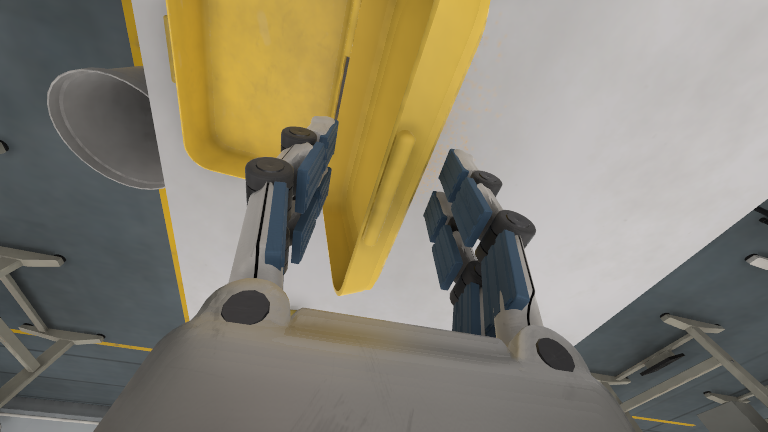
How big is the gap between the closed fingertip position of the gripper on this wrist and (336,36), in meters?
0.187

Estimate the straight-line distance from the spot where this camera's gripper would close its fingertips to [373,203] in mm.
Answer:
10

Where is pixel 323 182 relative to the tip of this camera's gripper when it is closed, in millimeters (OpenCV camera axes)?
(-33, -3, -2)

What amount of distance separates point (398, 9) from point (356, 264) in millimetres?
188

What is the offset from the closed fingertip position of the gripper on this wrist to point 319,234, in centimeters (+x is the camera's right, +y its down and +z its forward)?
(-9.3, 4.1, 24.6)

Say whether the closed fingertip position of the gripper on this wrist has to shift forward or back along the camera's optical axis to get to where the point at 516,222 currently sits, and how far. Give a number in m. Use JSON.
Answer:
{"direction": "back", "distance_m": 0.049}

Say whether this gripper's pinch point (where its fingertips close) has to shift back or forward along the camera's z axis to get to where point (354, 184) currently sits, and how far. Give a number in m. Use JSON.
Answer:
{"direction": "forward", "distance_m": 0.137}

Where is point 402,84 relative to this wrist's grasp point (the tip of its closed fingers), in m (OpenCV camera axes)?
(0.012, -0.076, 0.042)

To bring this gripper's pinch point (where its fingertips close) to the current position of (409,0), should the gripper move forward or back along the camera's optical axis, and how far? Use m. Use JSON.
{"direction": "forward", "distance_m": 0.042}

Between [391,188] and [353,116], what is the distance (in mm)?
142

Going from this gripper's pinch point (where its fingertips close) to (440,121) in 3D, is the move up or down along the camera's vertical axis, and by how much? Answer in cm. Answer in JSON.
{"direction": "up", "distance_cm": 3.0}

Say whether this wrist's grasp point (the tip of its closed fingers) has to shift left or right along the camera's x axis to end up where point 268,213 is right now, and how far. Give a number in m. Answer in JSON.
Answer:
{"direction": "left", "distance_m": 0.031}

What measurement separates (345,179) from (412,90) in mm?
185

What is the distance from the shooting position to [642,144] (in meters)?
0.316

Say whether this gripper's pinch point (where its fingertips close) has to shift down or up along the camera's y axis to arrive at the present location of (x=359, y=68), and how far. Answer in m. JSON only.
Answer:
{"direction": "up", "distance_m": 0.108}

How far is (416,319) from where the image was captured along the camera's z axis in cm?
51.4

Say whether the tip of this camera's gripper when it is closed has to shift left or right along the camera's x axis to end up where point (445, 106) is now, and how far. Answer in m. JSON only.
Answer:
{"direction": "right", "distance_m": 0.028}

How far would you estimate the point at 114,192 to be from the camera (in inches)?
52.77

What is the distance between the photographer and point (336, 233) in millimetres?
266

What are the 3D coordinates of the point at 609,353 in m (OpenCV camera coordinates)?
(1.808, 1.102, 2.217)
